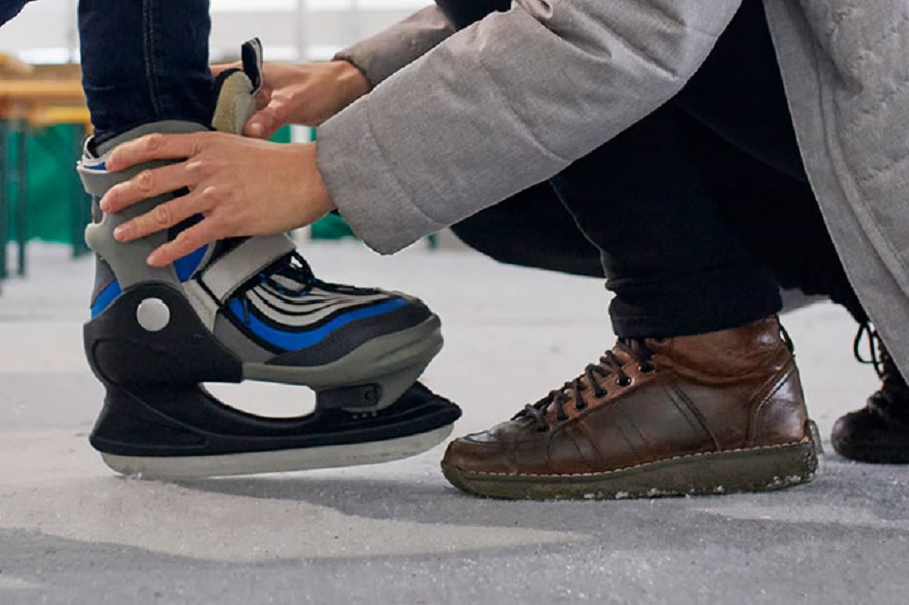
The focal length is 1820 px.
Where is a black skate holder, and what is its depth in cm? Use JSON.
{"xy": [201, 418], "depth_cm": 145.0}
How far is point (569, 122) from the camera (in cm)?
125.8
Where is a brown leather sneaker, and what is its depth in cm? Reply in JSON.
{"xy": [653, 425], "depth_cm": 139.2}
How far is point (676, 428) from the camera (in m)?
1.39
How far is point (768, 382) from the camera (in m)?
1.40
